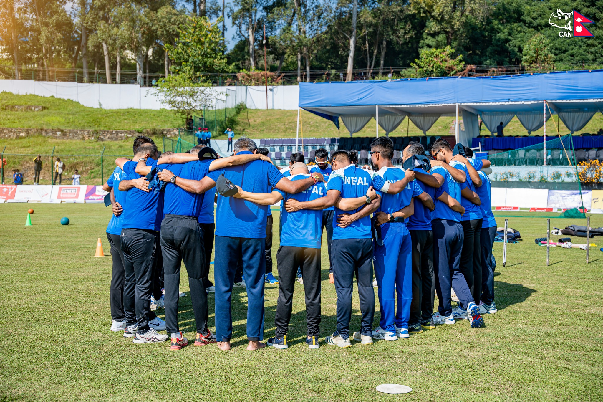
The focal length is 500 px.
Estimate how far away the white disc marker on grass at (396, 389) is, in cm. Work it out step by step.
Edge pixels: (375, 388), (411, 388)
Real span ≈ 30.0 cm
Span in pixels = 411 − 375 = 36 px
Distance = focal length × real span ÷ span in pixels = 500 × 30.0 ÷ 36 = 416.7 cm
